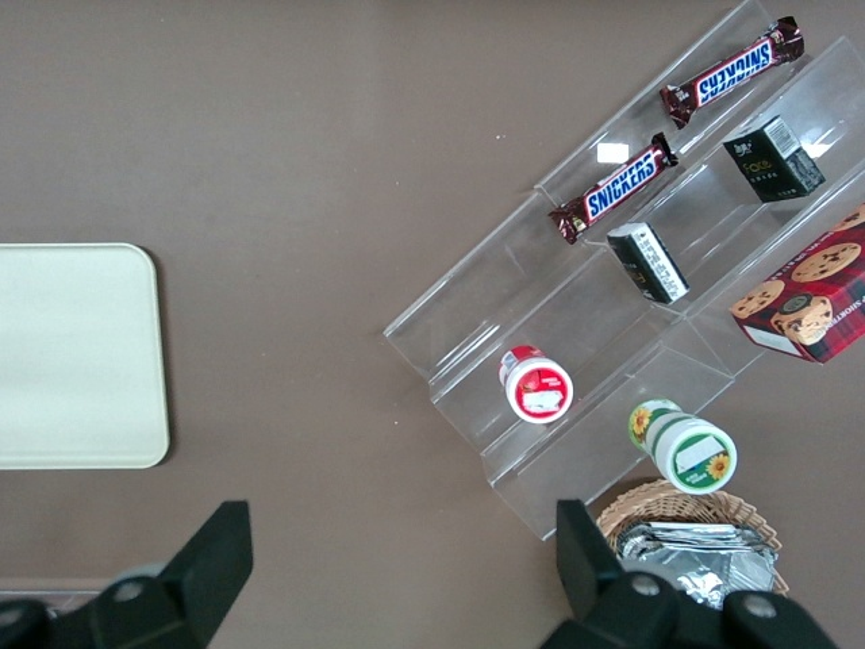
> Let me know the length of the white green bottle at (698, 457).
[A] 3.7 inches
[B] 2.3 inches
A
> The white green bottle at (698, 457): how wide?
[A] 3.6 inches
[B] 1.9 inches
B
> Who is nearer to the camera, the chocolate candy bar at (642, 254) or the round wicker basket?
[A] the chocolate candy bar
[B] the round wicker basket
A
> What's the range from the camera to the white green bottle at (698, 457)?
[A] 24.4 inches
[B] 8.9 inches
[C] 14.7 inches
C
